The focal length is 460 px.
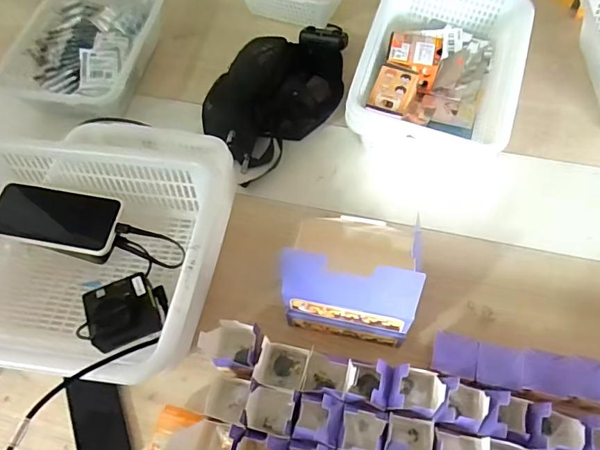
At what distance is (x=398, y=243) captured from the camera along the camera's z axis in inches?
27.27

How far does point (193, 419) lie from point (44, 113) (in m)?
0.745

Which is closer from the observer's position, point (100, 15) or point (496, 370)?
point (496, 370)

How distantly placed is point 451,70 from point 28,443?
927 millimetres

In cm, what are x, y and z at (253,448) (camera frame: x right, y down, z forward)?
(-6.3, 30.3, 62.8)

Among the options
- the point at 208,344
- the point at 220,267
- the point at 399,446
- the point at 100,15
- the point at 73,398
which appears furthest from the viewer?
the point at 100,15

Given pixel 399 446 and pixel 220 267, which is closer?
pixel 399 446

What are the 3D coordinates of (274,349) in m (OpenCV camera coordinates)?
(-0.038, 0.187, 0.694)

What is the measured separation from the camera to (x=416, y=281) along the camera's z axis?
0.569 m

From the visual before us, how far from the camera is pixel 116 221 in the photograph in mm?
588

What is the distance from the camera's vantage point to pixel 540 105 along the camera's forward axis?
3.028ft

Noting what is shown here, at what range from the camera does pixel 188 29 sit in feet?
3.901

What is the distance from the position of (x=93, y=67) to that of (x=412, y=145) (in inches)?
26.29

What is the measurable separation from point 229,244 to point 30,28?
66.8 centimetres

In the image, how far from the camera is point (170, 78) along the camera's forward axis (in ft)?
3.381

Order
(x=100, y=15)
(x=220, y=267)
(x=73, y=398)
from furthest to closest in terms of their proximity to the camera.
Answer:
(x=100, y=15)
(x=220, y=267)
(x=73, y=398)

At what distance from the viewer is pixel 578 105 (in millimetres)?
926

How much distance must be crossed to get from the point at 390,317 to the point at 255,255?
0.330 m

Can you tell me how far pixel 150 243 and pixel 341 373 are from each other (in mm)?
335

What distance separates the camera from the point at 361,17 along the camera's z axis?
3.568ft

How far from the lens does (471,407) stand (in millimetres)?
661

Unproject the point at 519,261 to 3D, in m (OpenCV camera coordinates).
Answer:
(0.375, 0.062, 0.793)
